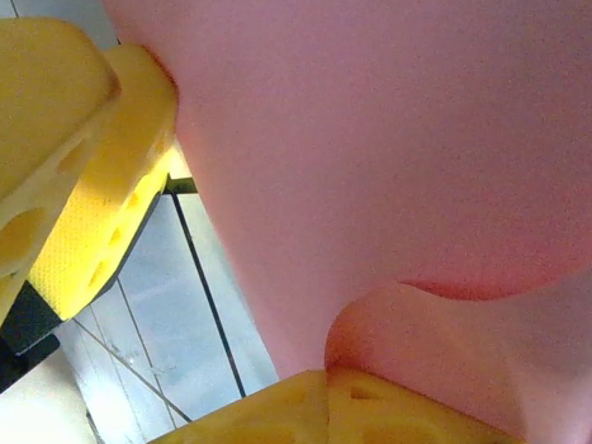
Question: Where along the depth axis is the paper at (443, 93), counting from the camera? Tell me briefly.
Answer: Around 55 millimetres.

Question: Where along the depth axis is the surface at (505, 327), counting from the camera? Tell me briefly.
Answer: Around 60 millimetres.

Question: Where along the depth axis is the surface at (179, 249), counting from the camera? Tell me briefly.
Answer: Around 144 millimetres.

